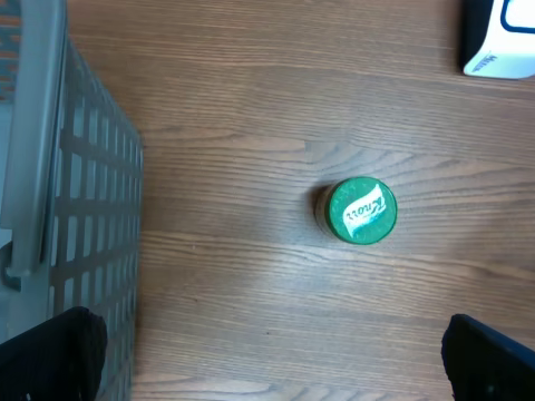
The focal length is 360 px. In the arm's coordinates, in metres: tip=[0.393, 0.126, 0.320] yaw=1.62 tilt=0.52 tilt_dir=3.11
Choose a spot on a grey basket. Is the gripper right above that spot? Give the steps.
Grey basket: pixel (27, 145)
Going straight down, the gripper lands at: (256, 247)
Gap right in the image ≈ -0.096 m
Gap up in the image ≈ 0.060 m
Image right, in the arm's axes = (cos(yaw), sin(yaw)) = (cos(1.62), sin(1.62)) = (-0.049, 0.999)
Image up, in the arm's axes = (-sin(yaw), cos(yaw)) = (-0.999, -0.049)
Move = gap right * image right + gap up * image up = -0.096 * (-0.049, 0.999) + 0.060 * (-0.999, -0.049) = (-0.055, -0.099) m
New position = tip + move = (0.393, 0.126) + (-0.055, -0.099) = (0.338, 0.027) m
Distance to move = sqrt((-0.055)^2 + (-0.099)^2) = 0.113 m
Lined up (within 0.02 m)? 0.113 >= 0.02, so no
